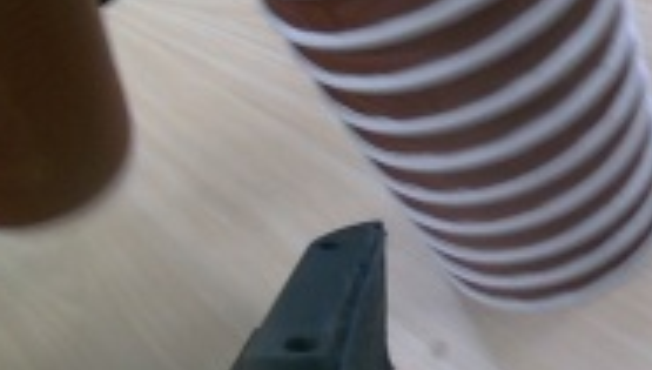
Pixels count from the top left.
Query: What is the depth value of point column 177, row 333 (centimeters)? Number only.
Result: 31.6
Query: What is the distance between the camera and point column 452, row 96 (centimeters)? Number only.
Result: 17.6
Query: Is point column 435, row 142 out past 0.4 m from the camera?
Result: No.
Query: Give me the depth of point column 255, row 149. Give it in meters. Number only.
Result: 0.371
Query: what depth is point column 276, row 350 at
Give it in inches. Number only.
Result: 3.1
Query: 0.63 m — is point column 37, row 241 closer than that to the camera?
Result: Yes.
